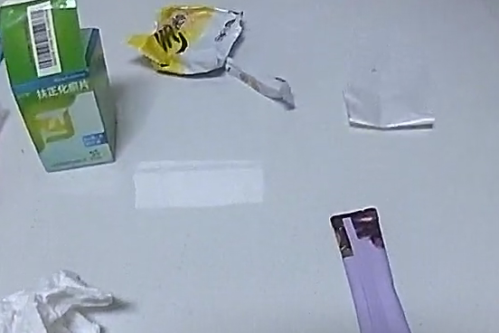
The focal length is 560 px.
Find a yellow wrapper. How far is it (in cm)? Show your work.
Location: (189, 40)
Opposite edges: (127, 41), (238, 41)
Size in the image = 238 - 127 = 111 px
Physical size: about 8.6 cm
Distance from the camera = focal length * physical size / size in the image = 560 * 8.6 / 111 = 43.4 cm
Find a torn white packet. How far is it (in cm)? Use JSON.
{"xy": [388, 103], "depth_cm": 38.3}
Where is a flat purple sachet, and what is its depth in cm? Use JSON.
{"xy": [374, 293], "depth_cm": 28.1}
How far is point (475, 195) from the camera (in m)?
0.33
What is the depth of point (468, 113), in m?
0.38
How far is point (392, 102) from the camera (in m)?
0.38
